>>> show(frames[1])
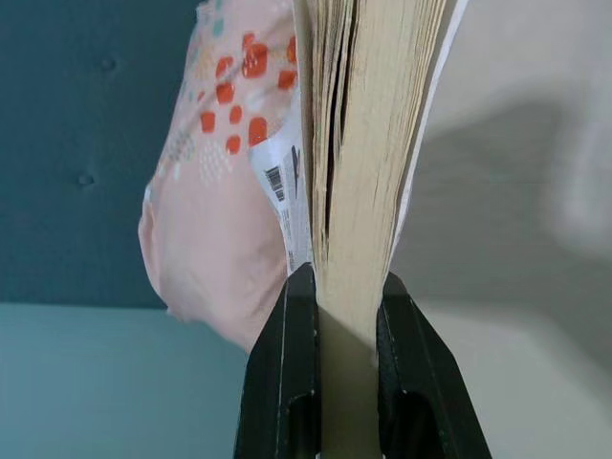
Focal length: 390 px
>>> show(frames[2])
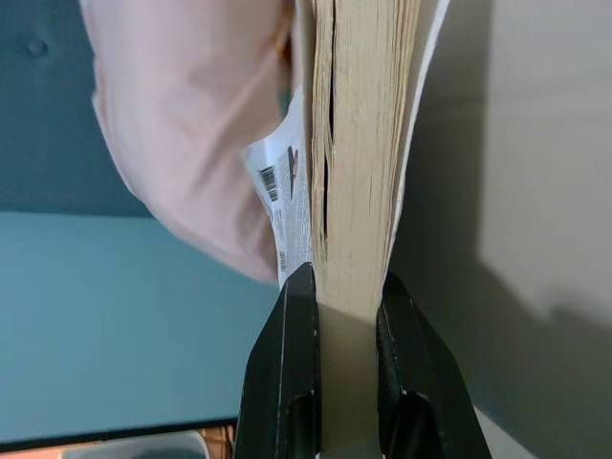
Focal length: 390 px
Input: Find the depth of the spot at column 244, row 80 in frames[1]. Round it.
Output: About 47cm
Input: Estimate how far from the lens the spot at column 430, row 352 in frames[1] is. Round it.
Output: About 7cm
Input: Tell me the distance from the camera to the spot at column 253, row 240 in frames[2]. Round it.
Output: About 35cm
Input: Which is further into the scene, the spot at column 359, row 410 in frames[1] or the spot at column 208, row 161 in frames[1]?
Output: The spot at column 208, row 161 in frames[1]
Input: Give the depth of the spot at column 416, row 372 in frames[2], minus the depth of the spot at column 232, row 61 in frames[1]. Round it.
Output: -42cm
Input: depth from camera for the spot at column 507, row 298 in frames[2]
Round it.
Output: About 10cm
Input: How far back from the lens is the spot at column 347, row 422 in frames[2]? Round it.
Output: About 8cm
